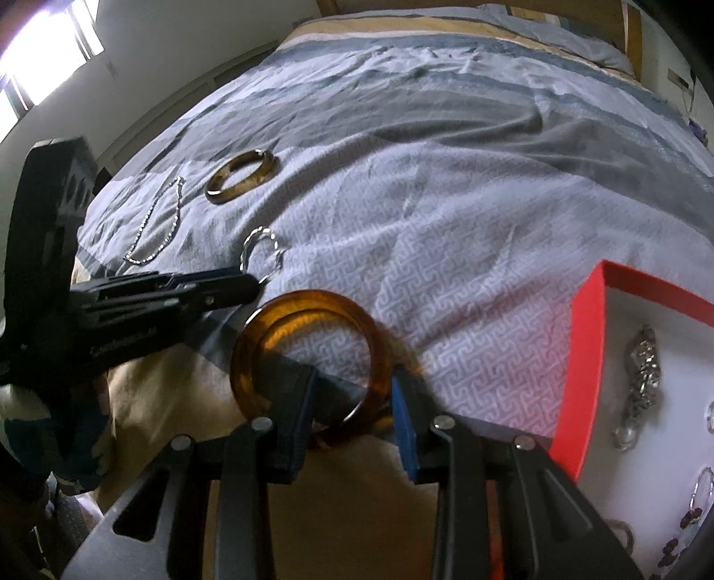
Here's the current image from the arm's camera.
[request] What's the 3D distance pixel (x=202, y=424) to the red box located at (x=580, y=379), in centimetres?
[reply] About 17.4cm.
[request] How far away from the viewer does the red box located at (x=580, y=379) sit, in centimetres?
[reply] About 7.3cm.
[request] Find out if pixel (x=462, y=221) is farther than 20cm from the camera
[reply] No.
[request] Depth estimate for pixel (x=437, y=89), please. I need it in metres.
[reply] About 0.250m.
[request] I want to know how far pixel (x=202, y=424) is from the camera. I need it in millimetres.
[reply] About 117mm.
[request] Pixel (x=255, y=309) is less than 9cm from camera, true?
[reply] No.
